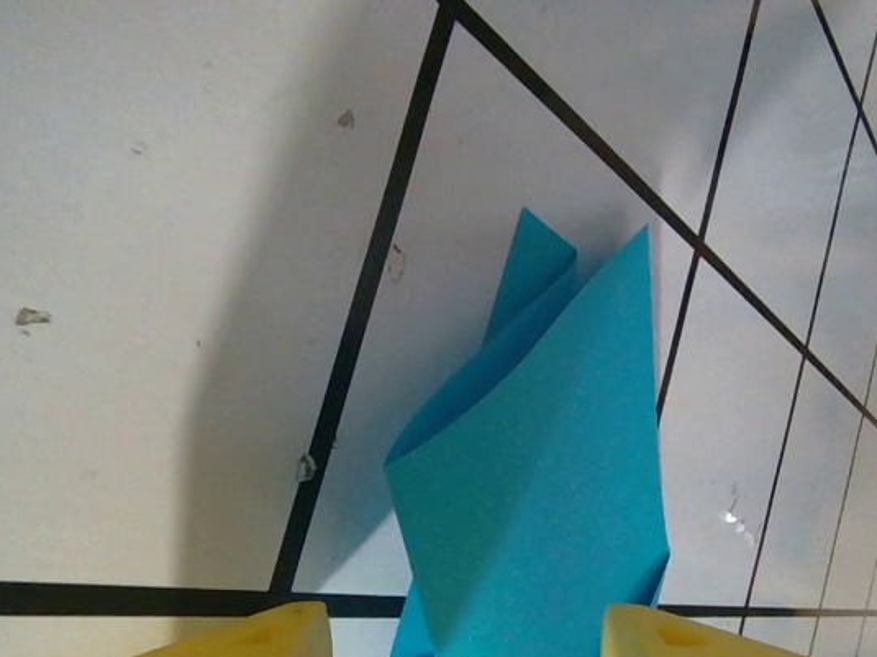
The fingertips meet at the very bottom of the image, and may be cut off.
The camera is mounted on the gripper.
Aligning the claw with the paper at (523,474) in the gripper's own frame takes 11 millimetres right and 7 millimetres up.
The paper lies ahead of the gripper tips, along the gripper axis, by 32 millimetres.
